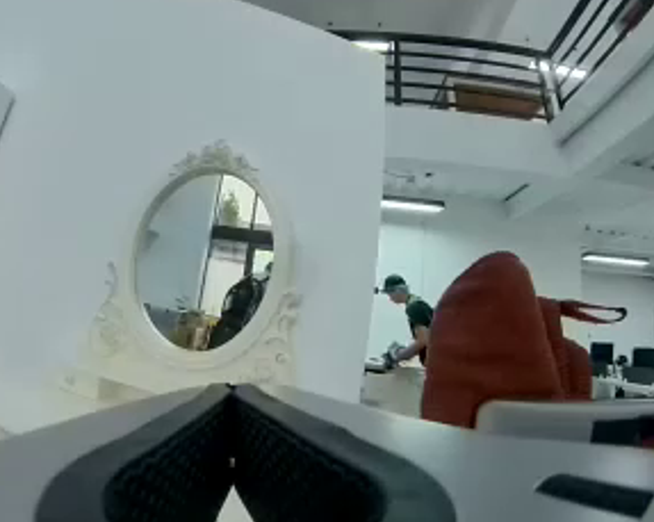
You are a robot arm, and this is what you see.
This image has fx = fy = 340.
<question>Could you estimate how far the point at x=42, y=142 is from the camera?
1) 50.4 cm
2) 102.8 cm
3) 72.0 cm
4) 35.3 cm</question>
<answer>2</answer>
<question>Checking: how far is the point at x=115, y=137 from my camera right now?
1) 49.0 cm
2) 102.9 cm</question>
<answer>2</answer>
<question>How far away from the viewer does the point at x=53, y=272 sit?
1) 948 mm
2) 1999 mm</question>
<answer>1</answer>
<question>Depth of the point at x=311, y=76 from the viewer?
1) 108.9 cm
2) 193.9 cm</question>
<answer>1</answer>
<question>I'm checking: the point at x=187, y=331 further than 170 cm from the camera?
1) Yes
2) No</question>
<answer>2</answer>
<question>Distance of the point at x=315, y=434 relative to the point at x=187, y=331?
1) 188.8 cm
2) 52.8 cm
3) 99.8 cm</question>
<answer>3</answer>
